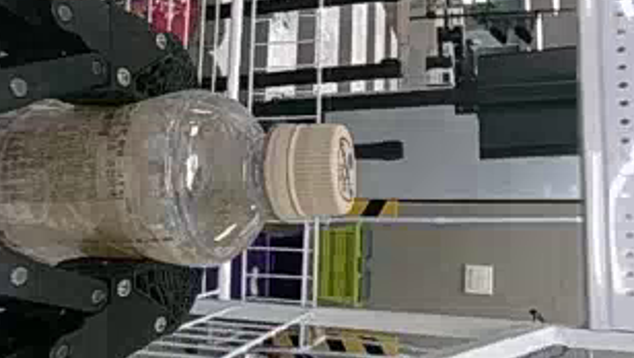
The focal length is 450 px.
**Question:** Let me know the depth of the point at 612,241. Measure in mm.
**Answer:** Roughly 350 mm.

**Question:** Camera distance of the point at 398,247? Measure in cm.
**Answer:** Roughly 208.3 cm.

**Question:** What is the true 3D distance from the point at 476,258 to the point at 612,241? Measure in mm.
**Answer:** Roughly 1685 mm.

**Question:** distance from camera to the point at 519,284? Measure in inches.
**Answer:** Roughly 72.9 in.

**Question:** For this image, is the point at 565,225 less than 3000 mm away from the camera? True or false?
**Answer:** True.

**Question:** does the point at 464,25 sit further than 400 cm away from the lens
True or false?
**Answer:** True.

